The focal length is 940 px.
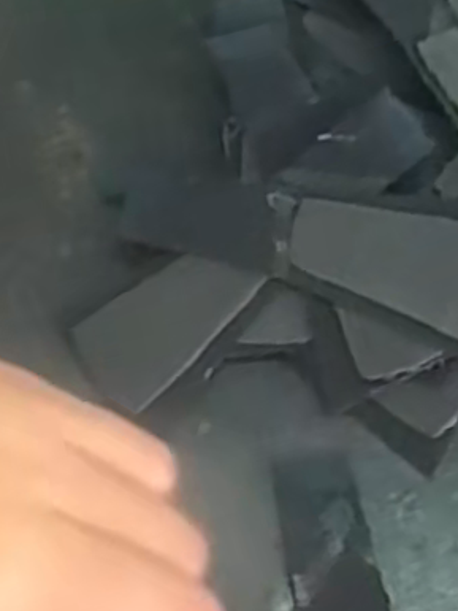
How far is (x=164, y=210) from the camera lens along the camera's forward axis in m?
0.245

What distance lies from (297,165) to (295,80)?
0.029 meters

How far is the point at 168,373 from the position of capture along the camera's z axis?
9.18 inches

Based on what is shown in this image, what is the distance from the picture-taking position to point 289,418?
9.43 inches

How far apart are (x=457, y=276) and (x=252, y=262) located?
0.049 metres

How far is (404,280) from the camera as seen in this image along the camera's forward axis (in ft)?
0.749

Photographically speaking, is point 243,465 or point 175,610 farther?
point 243,465

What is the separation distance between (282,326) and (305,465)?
0.035m

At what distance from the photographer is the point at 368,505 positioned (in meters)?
0.231

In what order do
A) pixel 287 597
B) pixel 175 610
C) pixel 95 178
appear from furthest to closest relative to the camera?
1. pixel 95 178
2. pixel 287 597
3. pixel 175 610

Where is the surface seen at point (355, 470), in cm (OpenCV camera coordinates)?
(3.2, 4.1, 23.4)

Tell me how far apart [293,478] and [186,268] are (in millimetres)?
59

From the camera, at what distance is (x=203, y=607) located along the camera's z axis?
18.1 cm

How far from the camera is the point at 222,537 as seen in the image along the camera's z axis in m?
0.227

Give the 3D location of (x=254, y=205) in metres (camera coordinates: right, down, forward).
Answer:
(0.006, -0.025, 0.238)

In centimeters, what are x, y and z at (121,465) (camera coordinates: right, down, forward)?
(-2.2, 3.3, 19.4)

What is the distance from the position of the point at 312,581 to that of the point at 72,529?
0.236 ft

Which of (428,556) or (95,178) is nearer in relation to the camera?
(428,556)

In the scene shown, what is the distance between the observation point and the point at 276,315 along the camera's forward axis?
237 millimetres

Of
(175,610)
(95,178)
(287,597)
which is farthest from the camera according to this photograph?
(95,178)

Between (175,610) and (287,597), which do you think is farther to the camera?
(287,597)

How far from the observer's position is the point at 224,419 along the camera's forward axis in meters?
0.239

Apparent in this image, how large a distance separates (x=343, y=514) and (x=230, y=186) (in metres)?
0.087
